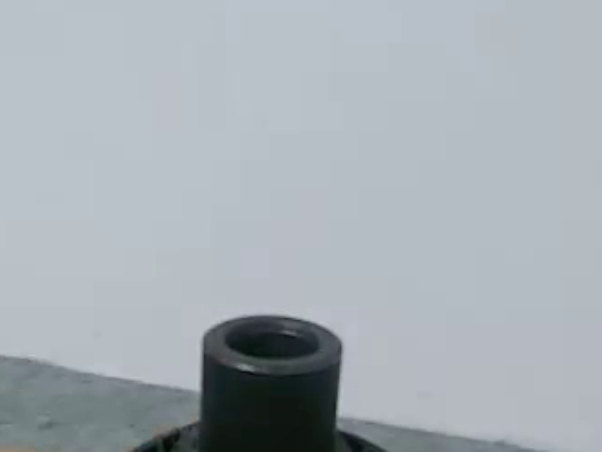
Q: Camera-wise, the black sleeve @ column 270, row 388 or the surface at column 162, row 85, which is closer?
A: Looks like the black sleeve @ column 270, row 388.
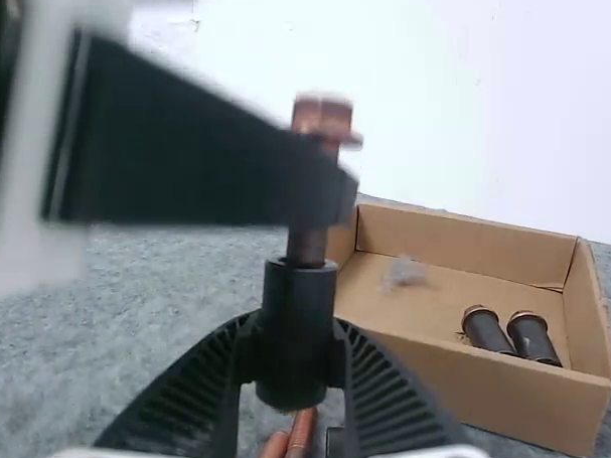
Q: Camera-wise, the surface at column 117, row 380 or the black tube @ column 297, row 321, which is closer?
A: Looks like the black tube @ column 297, row 321.
